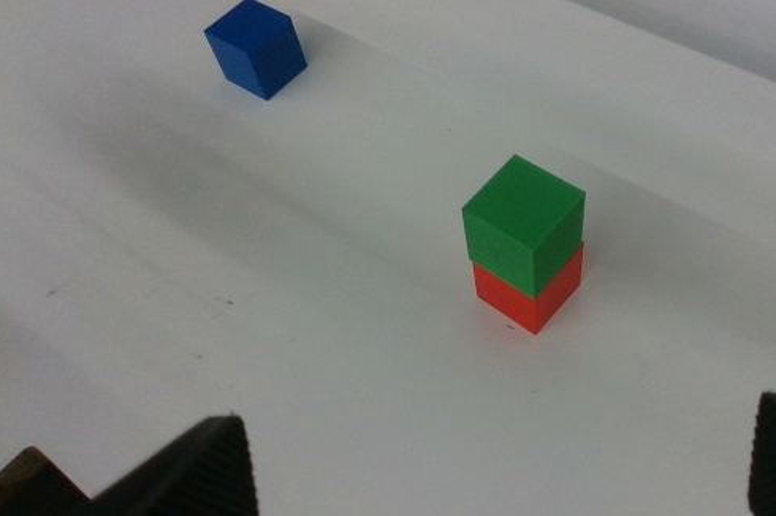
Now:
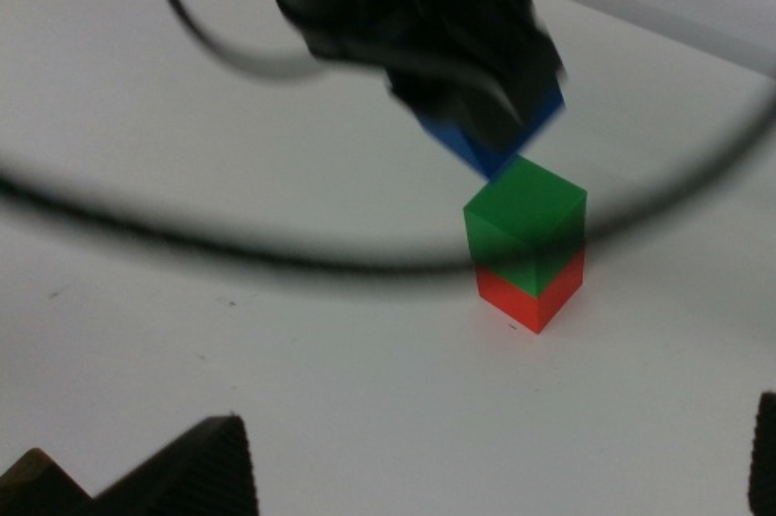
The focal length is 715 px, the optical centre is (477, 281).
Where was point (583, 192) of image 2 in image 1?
[582, 193]
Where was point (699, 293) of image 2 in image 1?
[696, 294]
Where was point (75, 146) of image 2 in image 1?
[71, 144]
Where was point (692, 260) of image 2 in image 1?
[690, 261]
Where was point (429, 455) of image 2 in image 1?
[427, 454]
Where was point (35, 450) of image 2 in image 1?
[31, 449]
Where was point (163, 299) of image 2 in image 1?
[160, 299]
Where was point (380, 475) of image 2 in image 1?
[378, 475]
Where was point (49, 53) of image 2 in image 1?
[46, 51]
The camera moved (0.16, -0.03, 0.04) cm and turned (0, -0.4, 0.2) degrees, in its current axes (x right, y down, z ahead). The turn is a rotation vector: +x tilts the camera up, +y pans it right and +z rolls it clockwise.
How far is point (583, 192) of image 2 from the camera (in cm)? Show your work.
In image 1: (582, 193)
Lens distortion: small
With the camera's turn undone = (582, 193) rotated by (0, 0.4, -0.2) degrees = (587, 193)
Disparity in x = 587 - 583 = 4 px, too small to triangulate
Depth ~ 39.2 cm
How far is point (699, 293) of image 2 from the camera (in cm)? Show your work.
In image 1: (696, 294)
Lens distortion: small
With the camera's turn undone = (696, 294) rotated by (0, 0.4, -0.2) degrees = (702, 293)
Disparity in x = 702 - 699 = 3 px, too small to triangulate
Depth ~ 46.0 cm
